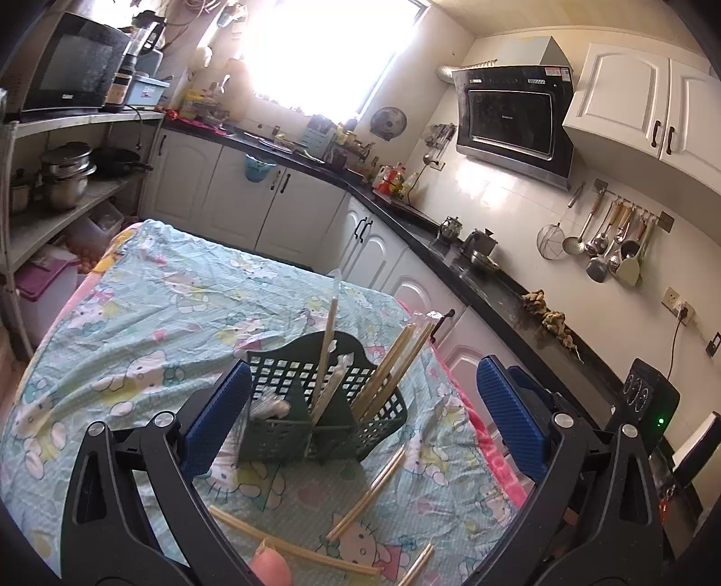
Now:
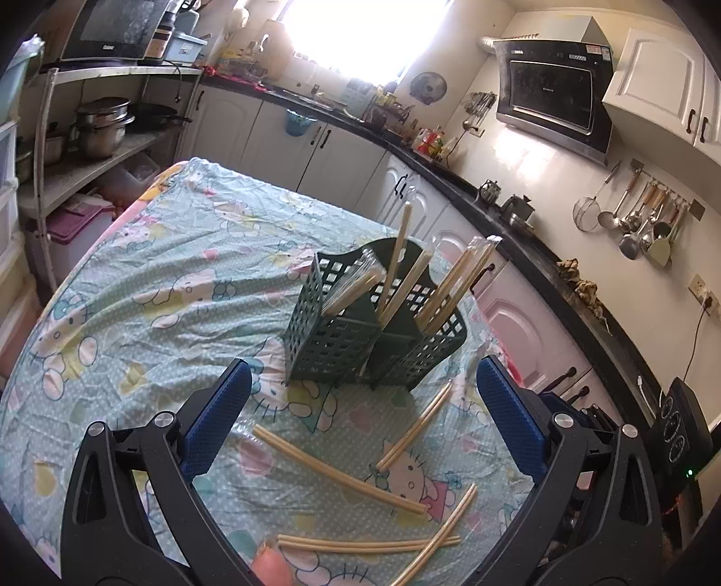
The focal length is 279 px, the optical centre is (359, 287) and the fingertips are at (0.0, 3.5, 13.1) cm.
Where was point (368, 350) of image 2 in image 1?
[306, 438]
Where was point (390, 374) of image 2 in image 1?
[336, 451]
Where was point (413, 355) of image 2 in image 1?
[354, 437]
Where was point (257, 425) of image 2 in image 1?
[211, 506]
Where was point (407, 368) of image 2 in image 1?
[351, 446]
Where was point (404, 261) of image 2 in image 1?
[336, 350]
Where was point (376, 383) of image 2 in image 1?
[325, 459]
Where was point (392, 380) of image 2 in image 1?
[340, 455]
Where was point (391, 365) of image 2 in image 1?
[334, 446]
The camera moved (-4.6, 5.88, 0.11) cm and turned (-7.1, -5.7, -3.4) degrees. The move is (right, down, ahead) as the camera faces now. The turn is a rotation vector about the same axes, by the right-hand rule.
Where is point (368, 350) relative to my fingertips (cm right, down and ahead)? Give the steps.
Same point in image 1: (306, 438)
Lens distortion: too large to triangulate
Depth by eye: about 27.5 cm
Right of the camera = (x - centre x) * depth / focal length = (368 - 359) * 27.5 / 279 = 0.9 cm
Down from the camera = (y - centre y) * depth / focal length = (350 - 287) * 27.5 / 279 = 6.2 cm
Offset = (right, down, depth) - fingertips = (0.9, 6.2, 27.5) - (0.0, 3.5, 13.1) = (0.9, 2.7, 14.4) cm
Would closing now pinch that exact spot? no
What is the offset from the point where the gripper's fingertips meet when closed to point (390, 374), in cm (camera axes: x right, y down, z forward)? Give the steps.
Same point in image 1: (336, 451)
Lens distortion: too large to triangulate
Depth by eye: about 32.3 cm
Right of the camera: about 3.7 cm
Down from the camera: about 10.5 cm
Offset = (right, down, depth) - fingertips = (3.7, 10.5, 32.3) - (0.0, 3.5, 13.1) = (3.7, 7.0, 19.2) cm
Would closing now pinch that exact spot? no
